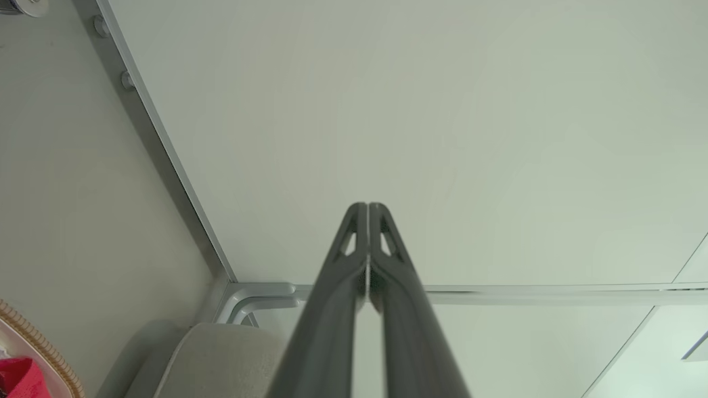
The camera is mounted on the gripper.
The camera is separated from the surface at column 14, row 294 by 0.43 m.
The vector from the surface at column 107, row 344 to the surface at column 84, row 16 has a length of 0.57 m.
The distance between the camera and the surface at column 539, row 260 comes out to 0.75 m.
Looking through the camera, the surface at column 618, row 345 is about 0.94 m away.
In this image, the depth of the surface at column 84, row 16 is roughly 0.53 m.
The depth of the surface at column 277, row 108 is 0.58 m.
